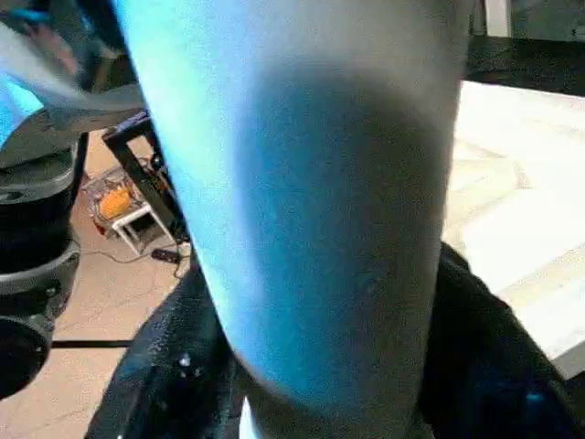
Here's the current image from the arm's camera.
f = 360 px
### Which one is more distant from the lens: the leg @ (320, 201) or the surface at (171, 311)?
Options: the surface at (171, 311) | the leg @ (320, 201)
the surface at (171, 311)

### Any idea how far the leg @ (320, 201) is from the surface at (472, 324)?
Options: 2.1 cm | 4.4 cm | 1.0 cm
4.4 cm

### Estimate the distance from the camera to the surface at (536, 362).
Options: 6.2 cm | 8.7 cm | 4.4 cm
6.2 cm

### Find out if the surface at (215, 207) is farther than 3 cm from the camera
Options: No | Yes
Yes

